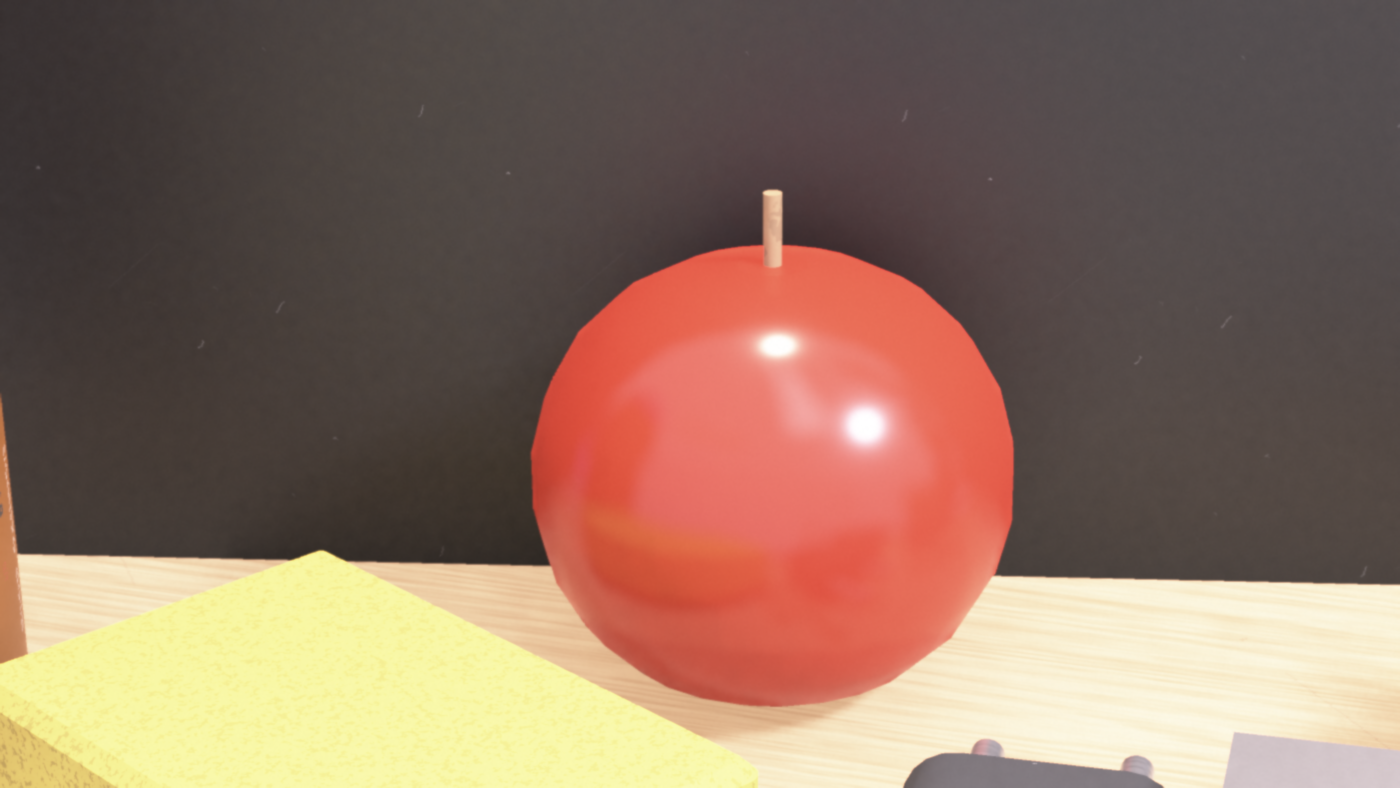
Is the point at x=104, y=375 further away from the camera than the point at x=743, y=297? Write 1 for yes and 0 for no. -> 1
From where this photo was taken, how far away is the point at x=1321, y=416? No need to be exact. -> approx. 421 millimetres
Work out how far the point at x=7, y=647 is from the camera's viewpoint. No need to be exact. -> approx. 360 millimetres
